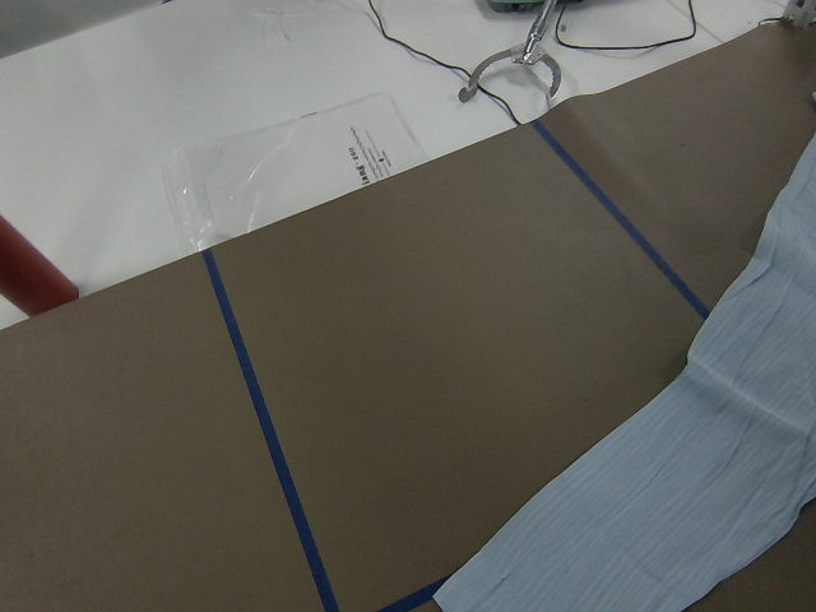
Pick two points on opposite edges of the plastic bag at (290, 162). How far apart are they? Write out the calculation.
Actual size ≈ 33.2 cm
Edges: (173, 207), (405, 120)
Size in pixels = sqrt((405 - 173)^2 + (207 - 120)^2) = 248 px
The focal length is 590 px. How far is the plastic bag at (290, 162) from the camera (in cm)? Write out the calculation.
Distance = focal length * actual size / size in pixels = 590 * 33.2 / 248 = 79.0 cm
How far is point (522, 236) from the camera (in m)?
0.594
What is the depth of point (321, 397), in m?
0.525
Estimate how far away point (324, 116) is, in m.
0.834
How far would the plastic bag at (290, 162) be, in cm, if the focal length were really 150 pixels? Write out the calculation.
Distance = focal length * actual size / size in pixels = 150 * 33.2 / 248 = 20.1 cm
